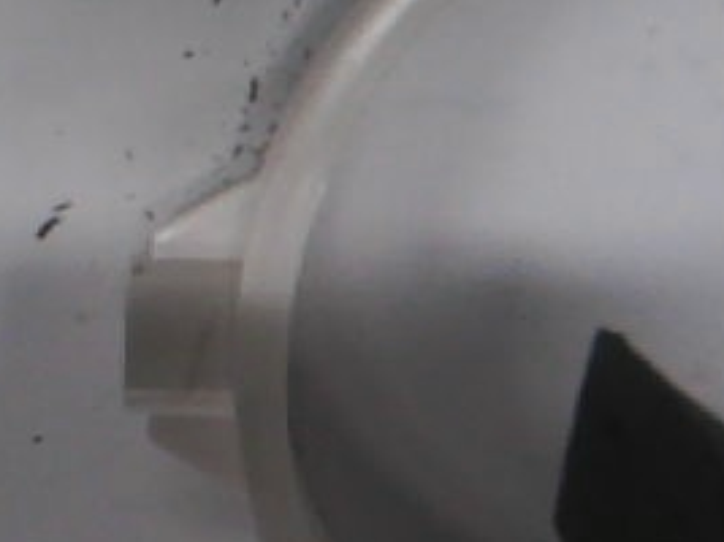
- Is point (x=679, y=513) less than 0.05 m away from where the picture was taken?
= no
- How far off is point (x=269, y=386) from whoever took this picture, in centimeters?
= 14.4
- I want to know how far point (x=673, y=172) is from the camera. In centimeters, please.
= 16.1
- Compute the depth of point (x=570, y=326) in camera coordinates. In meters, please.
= 0.163
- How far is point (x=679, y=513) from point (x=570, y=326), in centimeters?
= 6.0
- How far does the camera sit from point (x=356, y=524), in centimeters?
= 16.5
